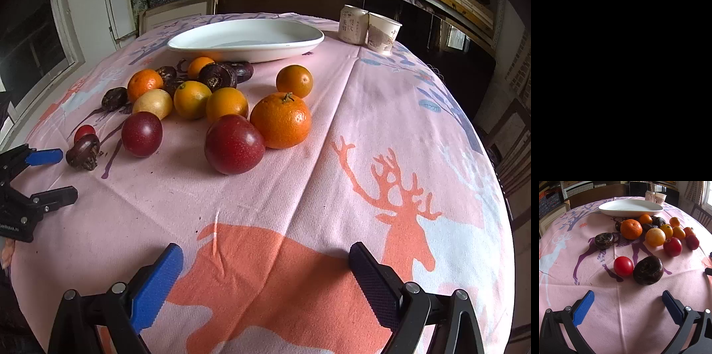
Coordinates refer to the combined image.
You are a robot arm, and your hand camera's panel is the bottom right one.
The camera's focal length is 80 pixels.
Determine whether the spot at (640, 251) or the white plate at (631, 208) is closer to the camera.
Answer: the spot at (640, 251)
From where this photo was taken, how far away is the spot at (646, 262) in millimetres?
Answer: approx. 110 mm
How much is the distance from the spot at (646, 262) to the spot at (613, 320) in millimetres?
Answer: approx. 91 mm
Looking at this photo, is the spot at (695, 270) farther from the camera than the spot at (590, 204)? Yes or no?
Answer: no
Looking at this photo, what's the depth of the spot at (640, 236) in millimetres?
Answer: approx. 183 mm
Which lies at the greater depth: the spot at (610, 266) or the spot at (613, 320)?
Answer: the spot at (610, 266)
